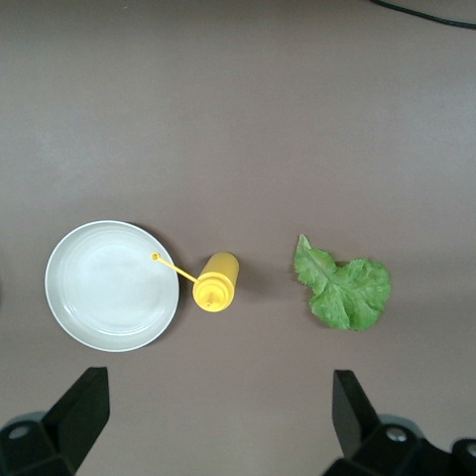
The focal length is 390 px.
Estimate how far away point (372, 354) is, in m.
0.59
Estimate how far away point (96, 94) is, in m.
0.55
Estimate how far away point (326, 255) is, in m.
0.56
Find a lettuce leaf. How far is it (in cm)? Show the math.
Location: (351, 293)
Endpoints: (297, 274), (384, 305)
Apparent span = √((384 - 297)² + (305 - 274)²) = 92 px
Real span ≈ 13.9 cm
Depth = focal length × real span / apparent span = 390 × 13.9 / 92 = 58.9 cm
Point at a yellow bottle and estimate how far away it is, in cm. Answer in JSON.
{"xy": [214, 287], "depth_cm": 43.0}
